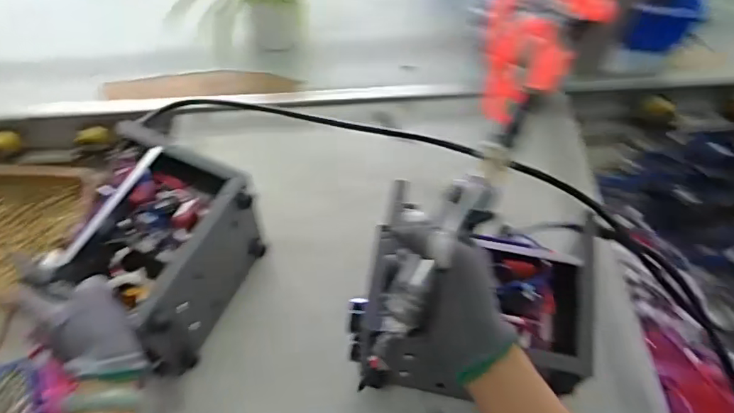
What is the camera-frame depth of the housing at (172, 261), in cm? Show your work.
Opposite edges: (247, 177), (129, 312)
Real size across the line of sight ~ 20.8 cm
Size in pixels = sqrt((247 - 129)**2 + (312 - 177)**2) = 179 px
Focal length ~ 520 px
Depth = focal length * real size / size in pixels = 520 * 20.8 / 179 = 60.4 cm
